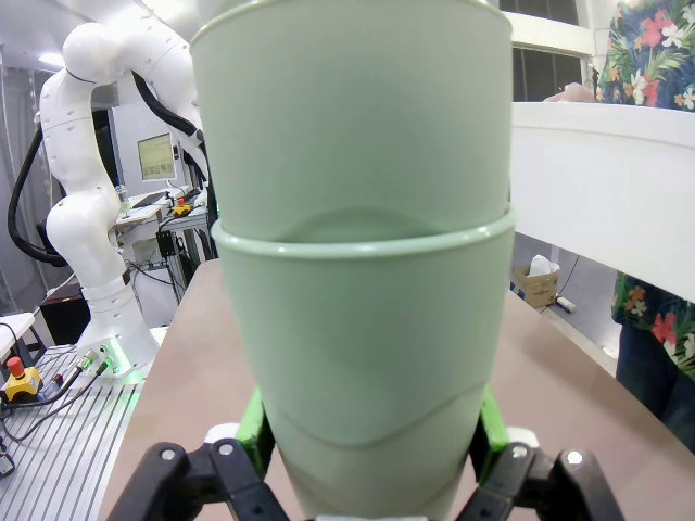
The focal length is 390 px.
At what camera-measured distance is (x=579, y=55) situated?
195.69 inches

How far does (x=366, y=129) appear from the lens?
0.189 ft

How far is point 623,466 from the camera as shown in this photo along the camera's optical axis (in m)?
0.276

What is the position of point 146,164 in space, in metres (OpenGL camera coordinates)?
(-1.819, 1.001, -3.103)

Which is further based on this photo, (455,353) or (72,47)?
(72,47)

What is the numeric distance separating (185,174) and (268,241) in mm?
3541

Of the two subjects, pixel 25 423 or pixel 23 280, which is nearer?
pixel 25 423

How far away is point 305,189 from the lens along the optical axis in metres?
0.063

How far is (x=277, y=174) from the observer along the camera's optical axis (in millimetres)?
63

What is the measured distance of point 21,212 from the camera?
121.04 inches

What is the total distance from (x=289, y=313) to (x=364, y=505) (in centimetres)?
6.6

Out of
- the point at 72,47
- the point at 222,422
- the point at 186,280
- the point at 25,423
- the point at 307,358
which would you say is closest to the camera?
the point at 307,358

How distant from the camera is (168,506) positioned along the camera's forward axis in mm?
74

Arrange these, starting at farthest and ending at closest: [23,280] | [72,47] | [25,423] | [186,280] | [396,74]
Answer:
[23,280]
[186,280]
[25,423]
[72,47]
[396,74]

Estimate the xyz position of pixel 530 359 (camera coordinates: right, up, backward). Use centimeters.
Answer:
(24.0, -11.1, -46.1)

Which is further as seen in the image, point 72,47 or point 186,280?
point 186,280

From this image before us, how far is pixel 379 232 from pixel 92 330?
891 millimetres

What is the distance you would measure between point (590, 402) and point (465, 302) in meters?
0.416

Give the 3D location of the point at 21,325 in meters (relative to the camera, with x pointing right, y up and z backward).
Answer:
(-0.889, -0.137, -0.787)

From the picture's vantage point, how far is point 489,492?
7.5 centimetres

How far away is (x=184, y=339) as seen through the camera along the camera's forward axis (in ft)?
2.008

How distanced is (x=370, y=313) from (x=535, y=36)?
6938 millimetres

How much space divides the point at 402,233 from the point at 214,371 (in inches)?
20.27
